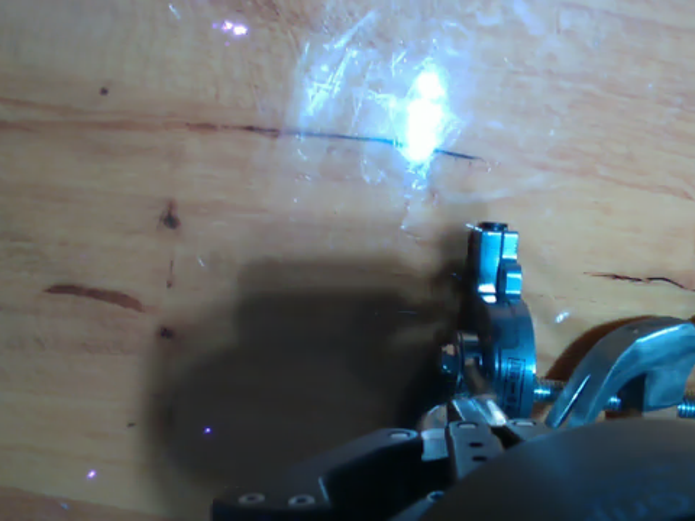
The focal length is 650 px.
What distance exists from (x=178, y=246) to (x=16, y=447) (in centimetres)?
17.1

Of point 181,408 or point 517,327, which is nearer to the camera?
point 517,327

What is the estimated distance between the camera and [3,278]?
1.381ft

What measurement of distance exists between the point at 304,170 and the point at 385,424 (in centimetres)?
17.4

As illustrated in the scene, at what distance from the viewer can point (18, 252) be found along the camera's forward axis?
41.9 centimetres

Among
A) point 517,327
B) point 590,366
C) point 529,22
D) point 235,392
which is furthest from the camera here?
point 235,392

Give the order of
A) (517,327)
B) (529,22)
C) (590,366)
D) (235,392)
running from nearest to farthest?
(517,327) → (590,366) → (529,22) → (235,392)

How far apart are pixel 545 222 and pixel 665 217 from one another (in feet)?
0.250

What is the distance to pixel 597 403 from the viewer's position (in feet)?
1.169

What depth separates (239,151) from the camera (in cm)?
41.1

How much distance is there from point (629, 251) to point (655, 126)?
7.9 cm

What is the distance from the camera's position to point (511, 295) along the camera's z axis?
364 mm

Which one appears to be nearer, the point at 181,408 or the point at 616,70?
the point at 616,70

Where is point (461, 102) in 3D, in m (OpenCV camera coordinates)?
(0.071, -0.099, 0.407)

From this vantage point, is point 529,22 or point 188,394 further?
point 188,394

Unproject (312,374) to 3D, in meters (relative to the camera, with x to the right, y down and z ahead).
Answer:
(-0.023, 0.074, 0.427)

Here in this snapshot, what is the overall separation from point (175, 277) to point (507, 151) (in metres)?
0.225

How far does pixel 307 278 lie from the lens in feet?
1.379

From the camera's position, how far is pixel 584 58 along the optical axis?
1.322 ft

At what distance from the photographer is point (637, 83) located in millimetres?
404

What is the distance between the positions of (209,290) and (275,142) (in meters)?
0.103

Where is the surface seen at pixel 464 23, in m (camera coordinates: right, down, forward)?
(0.071, -0.145, 0.401)

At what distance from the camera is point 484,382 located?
345 mm
